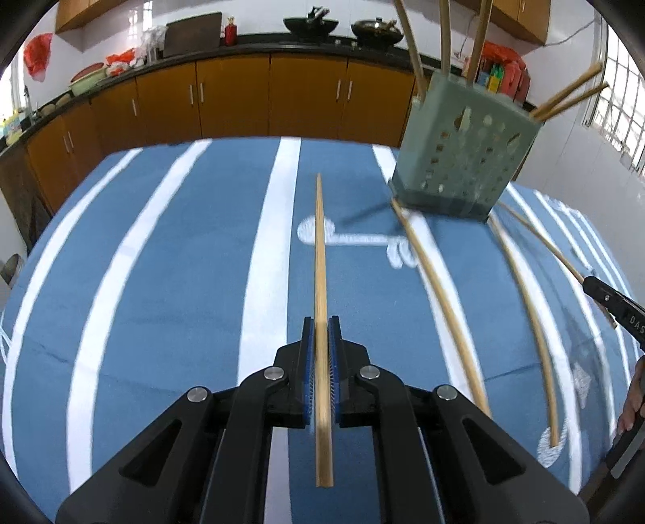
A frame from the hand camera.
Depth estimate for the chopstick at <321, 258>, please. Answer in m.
0.160 m
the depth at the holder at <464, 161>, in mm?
196 mm
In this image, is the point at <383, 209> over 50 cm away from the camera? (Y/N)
N
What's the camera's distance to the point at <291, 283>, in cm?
17.0 cm
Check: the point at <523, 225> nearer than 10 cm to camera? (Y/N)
N
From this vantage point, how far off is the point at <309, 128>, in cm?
121.5 cm
